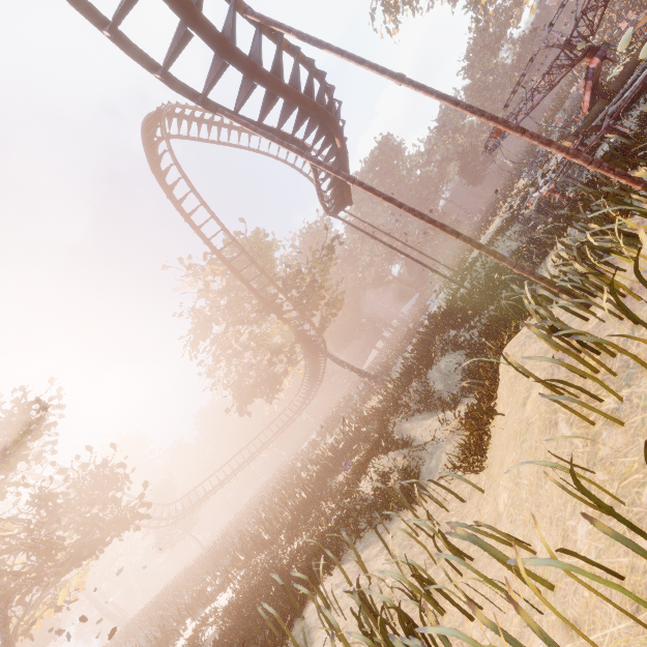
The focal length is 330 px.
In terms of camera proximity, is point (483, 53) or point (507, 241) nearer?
point (507, 241)

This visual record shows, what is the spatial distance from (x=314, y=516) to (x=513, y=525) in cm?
1209

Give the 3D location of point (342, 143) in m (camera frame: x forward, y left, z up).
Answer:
(12.68, -0.72, 6.94)

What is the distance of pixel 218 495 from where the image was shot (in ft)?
247

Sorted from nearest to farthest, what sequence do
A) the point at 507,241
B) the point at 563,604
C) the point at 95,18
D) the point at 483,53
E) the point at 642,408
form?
the point at 563,604
the point at 642,408
the point at 95,18
the point at 507,241
the point at 483,53

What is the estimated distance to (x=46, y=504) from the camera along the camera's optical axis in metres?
13.1

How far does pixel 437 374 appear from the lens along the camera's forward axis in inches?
529

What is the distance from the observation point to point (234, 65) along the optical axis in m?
7.04

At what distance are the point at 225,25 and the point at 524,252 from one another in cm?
1456

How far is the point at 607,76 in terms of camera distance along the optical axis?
24.9 metres

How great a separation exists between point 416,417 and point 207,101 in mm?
12099

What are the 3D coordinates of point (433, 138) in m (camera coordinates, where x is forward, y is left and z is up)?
(67.94, -22.66, 38.26)

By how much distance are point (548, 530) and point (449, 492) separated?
11.4ft

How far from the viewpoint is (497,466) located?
20.9 ft

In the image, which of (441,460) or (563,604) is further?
(441,460)

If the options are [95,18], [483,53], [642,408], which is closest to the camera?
[642,408]

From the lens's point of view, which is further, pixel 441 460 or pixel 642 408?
pixel 441 460

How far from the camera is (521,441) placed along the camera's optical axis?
204 inches

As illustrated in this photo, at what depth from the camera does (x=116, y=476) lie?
16.4 m

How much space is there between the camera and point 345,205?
19470 millimetres

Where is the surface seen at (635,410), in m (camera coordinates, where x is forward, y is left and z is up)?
(3.44, -3.23, -0.90)

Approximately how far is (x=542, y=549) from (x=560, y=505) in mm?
565

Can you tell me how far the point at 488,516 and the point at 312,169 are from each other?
1292 centimetres
